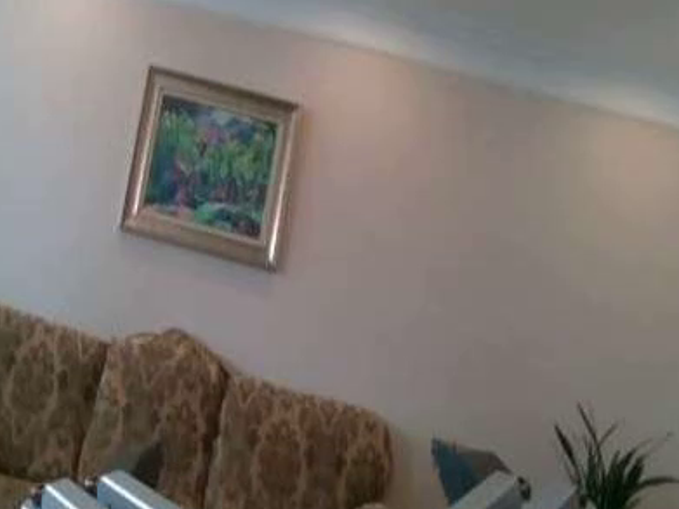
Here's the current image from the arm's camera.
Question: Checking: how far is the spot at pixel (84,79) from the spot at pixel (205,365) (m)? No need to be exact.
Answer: I'd say 1.33 meters.

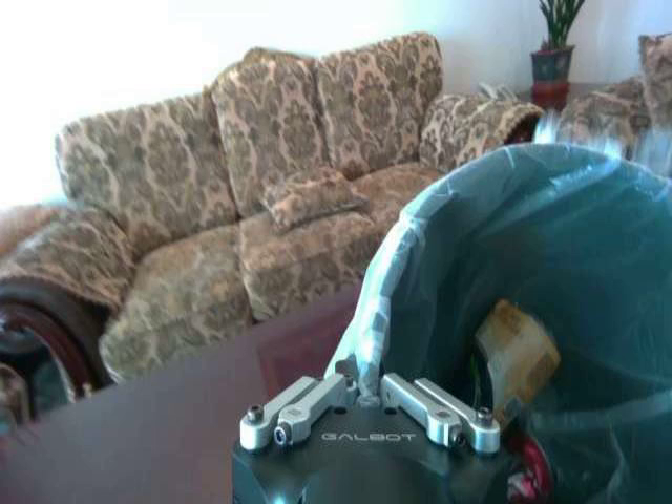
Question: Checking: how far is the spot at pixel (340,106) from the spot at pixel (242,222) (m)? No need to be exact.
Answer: I'd say 0.71 meters.

